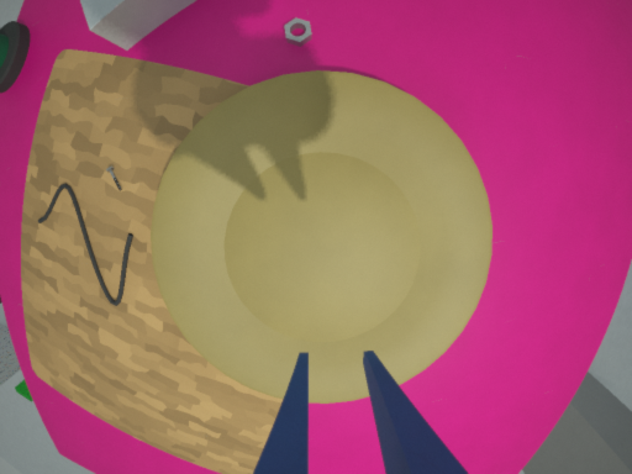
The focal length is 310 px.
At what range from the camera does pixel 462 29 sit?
0.645 ft

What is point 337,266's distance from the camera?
0.773 feet

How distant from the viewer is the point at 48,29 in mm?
186

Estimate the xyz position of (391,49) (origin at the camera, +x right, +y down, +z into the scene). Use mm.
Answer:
(59, -147, 203)

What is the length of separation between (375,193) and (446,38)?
147 millimetres

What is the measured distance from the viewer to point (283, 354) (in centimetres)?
24.8

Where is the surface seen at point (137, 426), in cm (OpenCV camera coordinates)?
(-22.7, 24.1, 28.9)

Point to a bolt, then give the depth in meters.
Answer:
(110, 170), 0.218 meters

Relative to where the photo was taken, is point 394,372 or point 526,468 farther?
point 526,468

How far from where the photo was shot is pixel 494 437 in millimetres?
294

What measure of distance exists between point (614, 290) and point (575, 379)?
132mm

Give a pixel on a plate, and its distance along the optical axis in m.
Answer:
(321, 233), 0.230 m

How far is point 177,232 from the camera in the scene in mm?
219

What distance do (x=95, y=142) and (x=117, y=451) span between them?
42.7 cm

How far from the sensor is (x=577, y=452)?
0.84 meters

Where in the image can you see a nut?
(295, 26)

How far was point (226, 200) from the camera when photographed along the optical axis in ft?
0.73

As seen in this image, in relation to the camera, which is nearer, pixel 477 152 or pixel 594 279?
pixel 477 152

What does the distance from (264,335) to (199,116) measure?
186 mm
